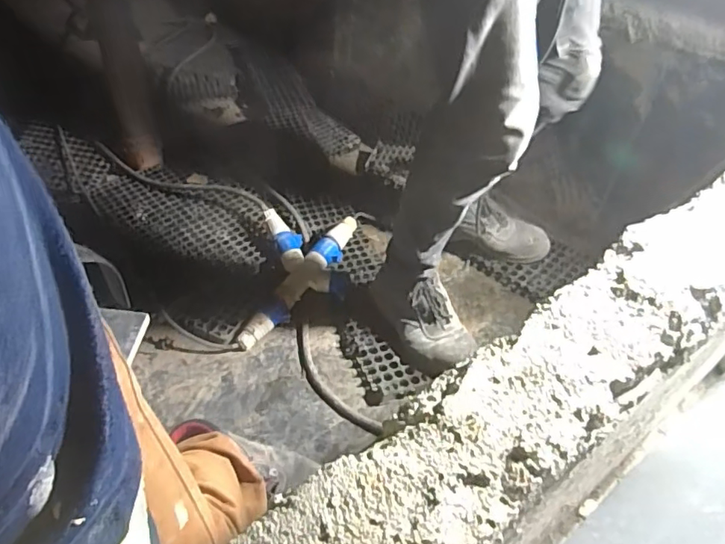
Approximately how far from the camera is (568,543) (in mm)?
663

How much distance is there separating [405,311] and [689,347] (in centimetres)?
62.8

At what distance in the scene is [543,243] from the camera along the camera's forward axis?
122.7cm

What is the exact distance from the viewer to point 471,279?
50.04 inches

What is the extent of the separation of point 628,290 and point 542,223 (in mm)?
836

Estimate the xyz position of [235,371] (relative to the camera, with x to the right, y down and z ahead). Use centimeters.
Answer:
(-25.1, 19.2, 103.4)

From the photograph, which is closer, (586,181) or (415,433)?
(415,433)

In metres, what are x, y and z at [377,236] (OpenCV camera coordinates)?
(0.029, -0.087, 1.346)

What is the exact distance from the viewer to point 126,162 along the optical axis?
138.3cm

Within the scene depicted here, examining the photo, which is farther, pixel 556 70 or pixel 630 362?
pixel 556 70

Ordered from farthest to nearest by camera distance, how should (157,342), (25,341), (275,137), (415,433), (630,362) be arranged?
1. (275,137)
2. (157,342)
3. (630,362)
4. (415,433)
5. (25,341)

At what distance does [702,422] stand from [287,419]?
24.58 inches

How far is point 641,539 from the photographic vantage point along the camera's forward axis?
60.8 cm

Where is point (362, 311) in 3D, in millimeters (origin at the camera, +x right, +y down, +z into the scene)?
(-6, 80, 1120)

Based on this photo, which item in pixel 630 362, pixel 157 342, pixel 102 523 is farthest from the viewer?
pixel 157 342

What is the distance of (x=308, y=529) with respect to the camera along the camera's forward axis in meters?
0.33

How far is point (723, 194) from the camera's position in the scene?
2.001 feet

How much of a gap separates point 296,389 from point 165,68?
4.558 feet

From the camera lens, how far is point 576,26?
0.86 meters

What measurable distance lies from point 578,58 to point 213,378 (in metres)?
0.82

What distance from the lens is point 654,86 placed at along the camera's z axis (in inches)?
39.62

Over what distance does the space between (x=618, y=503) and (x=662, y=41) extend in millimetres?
753
